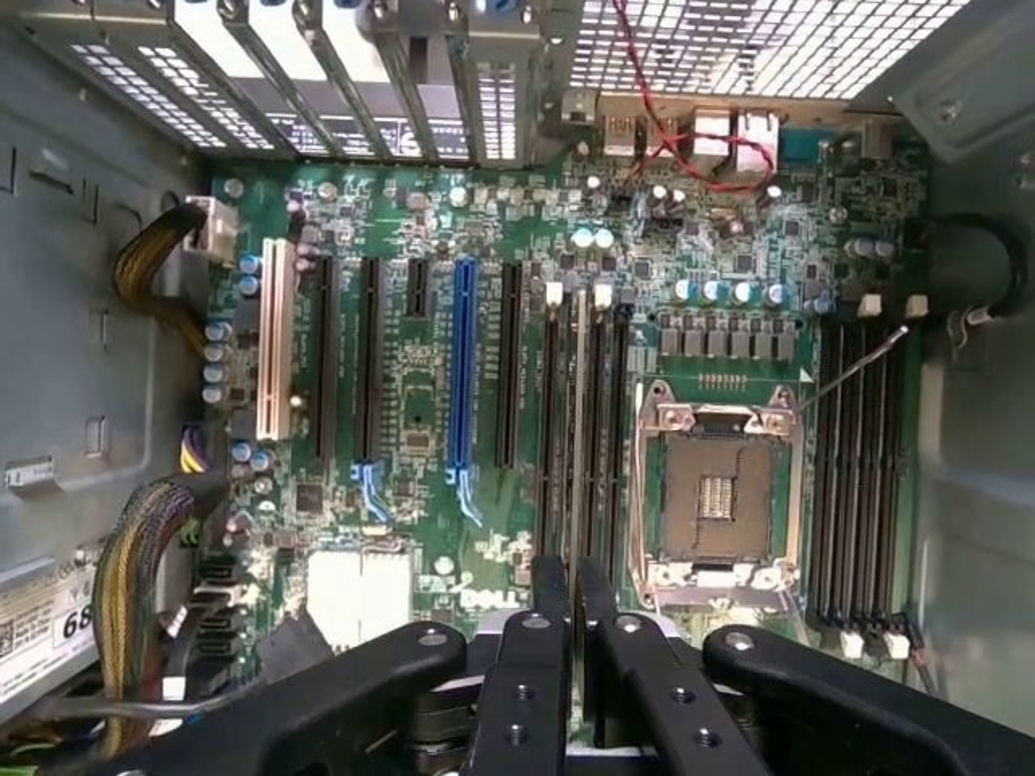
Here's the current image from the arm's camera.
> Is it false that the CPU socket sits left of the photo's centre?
yes
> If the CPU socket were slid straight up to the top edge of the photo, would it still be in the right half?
yes
